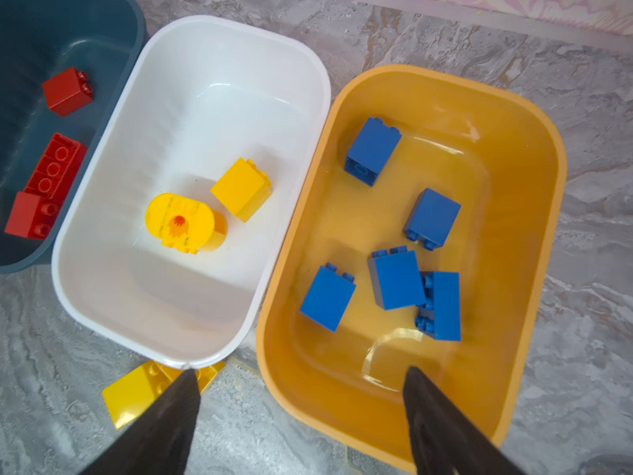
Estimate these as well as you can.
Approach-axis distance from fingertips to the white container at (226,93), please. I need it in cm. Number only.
24.5
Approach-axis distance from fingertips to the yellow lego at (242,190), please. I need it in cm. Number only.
15.6
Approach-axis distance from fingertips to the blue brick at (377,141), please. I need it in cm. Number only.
16.9
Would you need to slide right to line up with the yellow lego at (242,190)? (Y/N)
N.
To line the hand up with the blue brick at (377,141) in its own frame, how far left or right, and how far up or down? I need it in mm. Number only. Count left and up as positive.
-68, +50
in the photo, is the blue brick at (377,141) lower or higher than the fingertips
Higher.
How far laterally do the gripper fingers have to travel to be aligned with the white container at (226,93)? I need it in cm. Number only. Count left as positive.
+7.1
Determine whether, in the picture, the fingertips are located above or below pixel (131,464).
Above.
